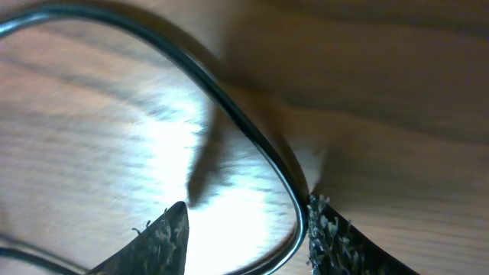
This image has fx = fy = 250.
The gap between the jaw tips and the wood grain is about 2.6 inches.
